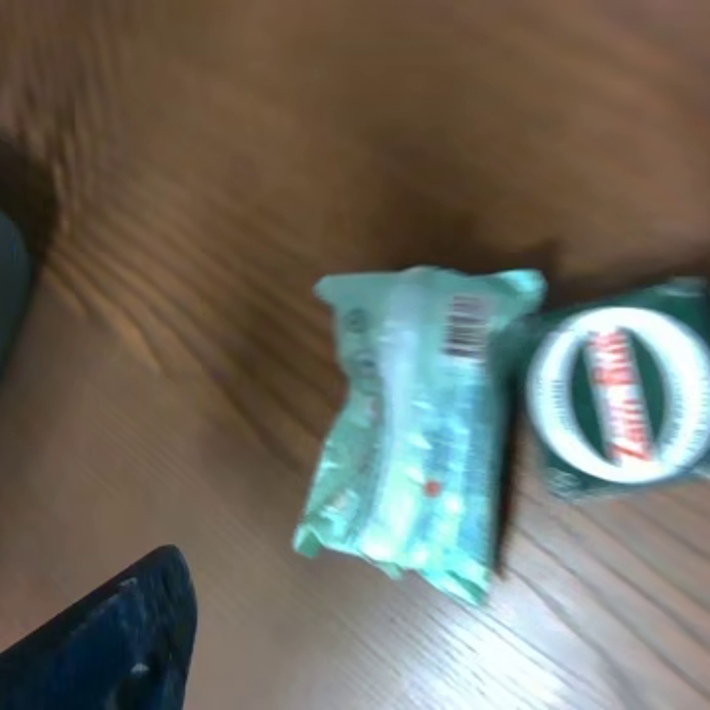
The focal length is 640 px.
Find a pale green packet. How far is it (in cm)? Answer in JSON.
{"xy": [403, 496], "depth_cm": 22.9}
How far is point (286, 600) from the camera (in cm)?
28.9
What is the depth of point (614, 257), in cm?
23.6
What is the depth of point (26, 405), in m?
0.361
